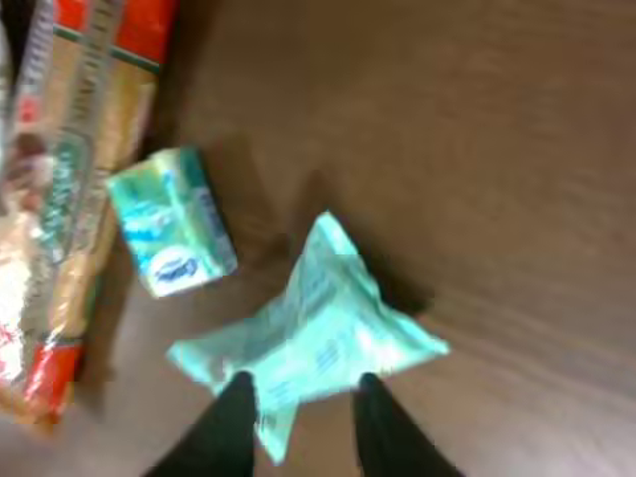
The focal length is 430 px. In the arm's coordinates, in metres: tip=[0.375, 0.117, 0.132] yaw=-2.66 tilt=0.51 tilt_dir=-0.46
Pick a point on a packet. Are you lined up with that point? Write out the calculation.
Packet: at (314, 325)
Where the gripper would land: (376, 310)
Gap right in the image ≈ -0.026 m
Gap up in the image ≈ -0.007 m
Image right, in the arm's axes = (cos(yaw), sin(yaw)) = (cos(-2.66), sin(-2.66)) = (-0.886, -0.463)
Image up, in the arm's axes = (-sin(yaw), cos(yaw)) = (0.463, -0.886)
Move = gap right × image right + gap up × image up = -0.026 × (-0.886, -0.463) + (-0.007) × (0.463, -0.886) = (0.020, 0.018) m
New position = tip + move = (0.375, 0.117) + (0.020, 0.018) = (0.395, 0.135) m
Length of the move = √(0.020² + 0.018²) = 0.027 m
Lined up (within 0.02 m)? 0.027 ≥ 0.02, so no
